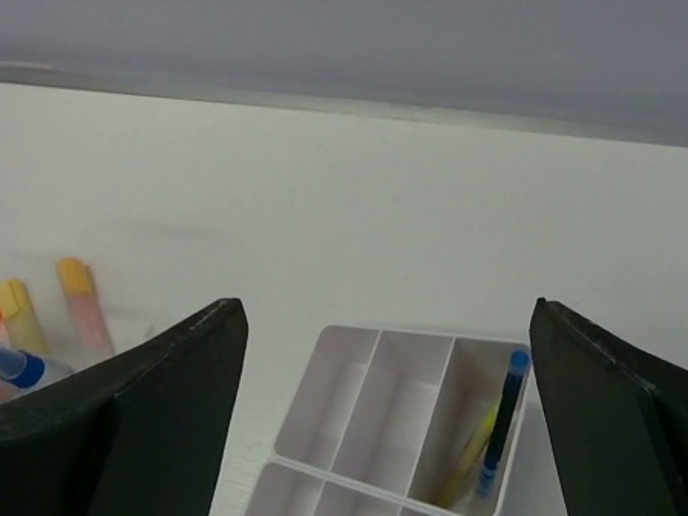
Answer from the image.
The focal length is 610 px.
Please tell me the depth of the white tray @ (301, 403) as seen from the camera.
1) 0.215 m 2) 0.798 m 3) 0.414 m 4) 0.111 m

3) 0.414 m

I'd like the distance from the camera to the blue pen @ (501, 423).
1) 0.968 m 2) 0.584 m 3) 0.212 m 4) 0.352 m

4) 0.352 m

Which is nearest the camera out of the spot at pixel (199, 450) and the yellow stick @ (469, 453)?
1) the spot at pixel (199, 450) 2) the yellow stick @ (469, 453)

1) the spot at pixel (199, 450)

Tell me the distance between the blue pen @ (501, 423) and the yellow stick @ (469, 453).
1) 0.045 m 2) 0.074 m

1) 0.045 m

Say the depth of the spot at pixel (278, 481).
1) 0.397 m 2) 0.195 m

1) 0.397 m

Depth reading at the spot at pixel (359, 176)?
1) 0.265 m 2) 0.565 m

2) 0.565 m

